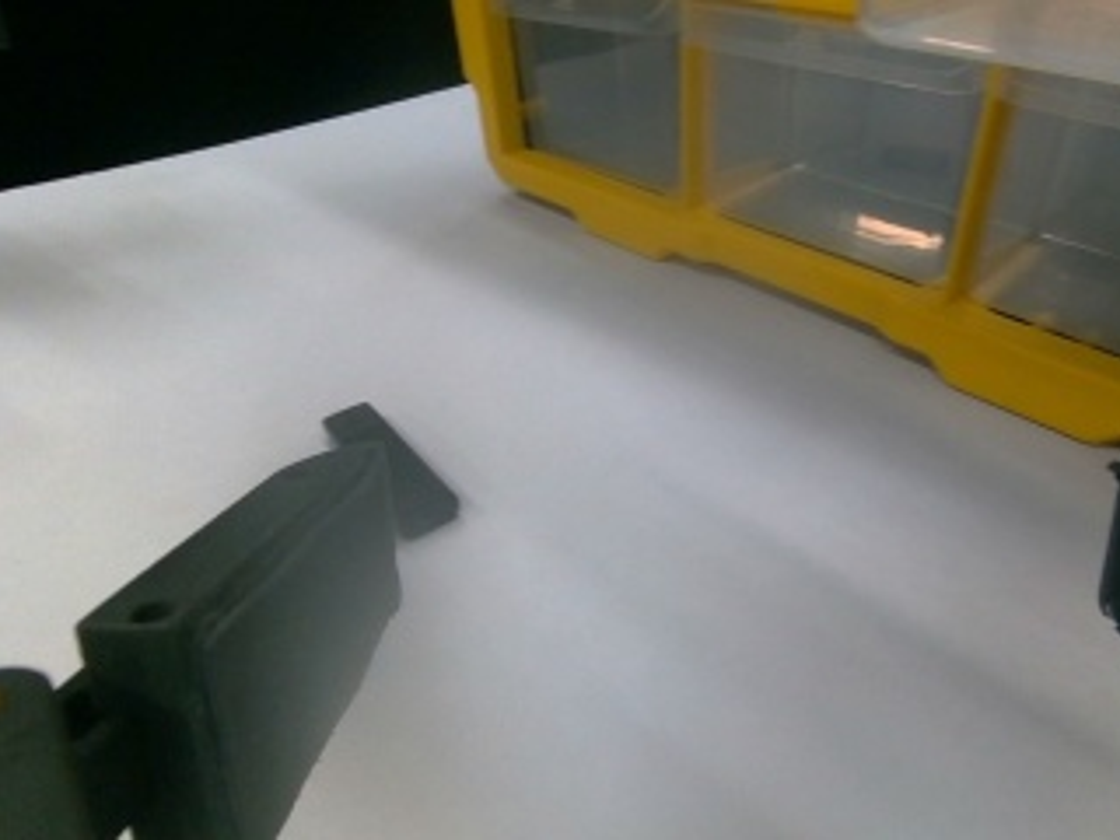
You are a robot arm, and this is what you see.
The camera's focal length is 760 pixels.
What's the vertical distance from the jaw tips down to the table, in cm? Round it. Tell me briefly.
The drop is 8 cm.
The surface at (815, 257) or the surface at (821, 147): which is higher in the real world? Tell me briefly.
It's the surface at (821, 147).
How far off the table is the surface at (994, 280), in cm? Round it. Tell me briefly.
It's 4 cm up.
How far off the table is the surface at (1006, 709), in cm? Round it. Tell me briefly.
It's 0 cm up.
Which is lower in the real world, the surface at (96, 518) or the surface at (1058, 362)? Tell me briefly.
It's the surface at (96, 518).
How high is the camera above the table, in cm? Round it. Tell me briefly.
The camera is at 15 cm.
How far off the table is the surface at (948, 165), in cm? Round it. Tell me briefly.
It's 7 cm up.
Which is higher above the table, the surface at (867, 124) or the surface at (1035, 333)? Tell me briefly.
It's the surface at (867, 124).
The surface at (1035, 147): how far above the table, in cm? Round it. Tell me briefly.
Its height is 8 cm.
